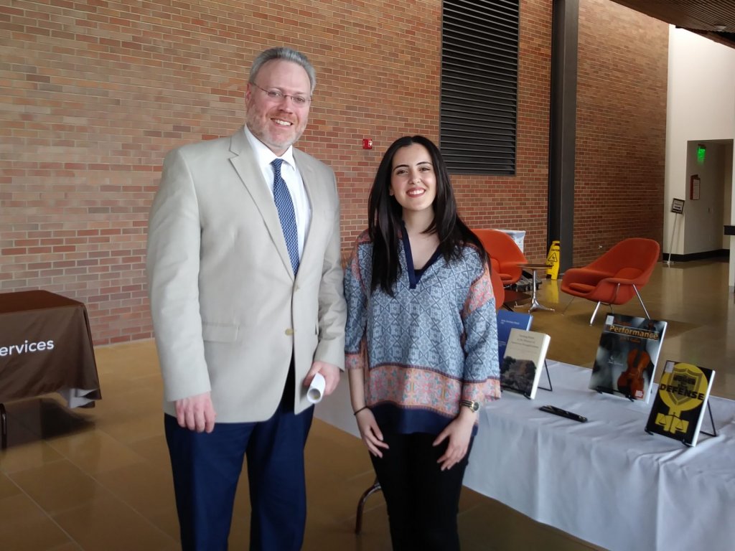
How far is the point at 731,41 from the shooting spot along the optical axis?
30.5 feet

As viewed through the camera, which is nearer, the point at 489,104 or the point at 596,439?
the point at 596,439

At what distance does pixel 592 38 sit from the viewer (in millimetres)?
11180

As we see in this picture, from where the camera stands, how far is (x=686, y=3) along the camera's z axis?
23.4 ft

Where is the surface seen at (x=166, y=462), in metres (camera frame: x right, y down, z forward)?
(-1.07, 1.00, 3.50)

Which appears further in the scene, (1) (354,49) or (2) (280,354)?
(1) (354,49)

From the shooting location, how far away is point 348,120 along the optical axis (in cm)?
774

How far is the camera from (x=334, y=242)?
194 centimetres

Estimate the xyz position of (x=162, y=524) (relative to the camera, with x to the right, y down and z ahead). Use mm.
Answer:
(-878, 1069, 2807)

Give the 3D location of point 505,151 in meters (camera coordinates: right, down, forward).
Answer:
(2.13, -1.92, 10.07)

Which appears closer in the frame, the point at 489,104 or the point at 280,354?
the point at 280,354

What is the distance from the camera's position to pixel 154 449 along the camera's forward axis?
367 centimetres

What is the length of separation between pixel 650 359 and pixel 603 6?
430 inches

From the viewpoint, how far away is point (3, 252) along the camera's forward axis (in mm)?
5359

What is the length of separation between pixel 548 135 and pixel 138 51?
7.00 m

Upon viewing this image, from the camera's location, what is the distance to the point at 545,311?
7.75 meters

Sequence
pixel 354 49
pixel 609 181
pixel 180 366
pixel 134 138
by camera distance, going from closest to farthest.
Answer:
pixel 180 366 → pixel 134 138 → pixel 354 49 → pixel 609 181

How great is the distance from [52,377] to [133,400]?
0.67 metres

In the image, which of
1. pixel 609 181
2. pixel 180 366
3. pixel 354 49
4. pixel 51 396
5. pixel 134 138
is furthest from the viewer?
pixel 609 181

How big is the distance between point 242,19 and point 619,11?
311 inches

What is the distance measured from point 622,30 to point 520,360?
1141cm

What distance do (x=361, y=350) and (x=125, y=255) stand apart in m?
4.74

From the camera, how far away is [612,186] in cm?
1206
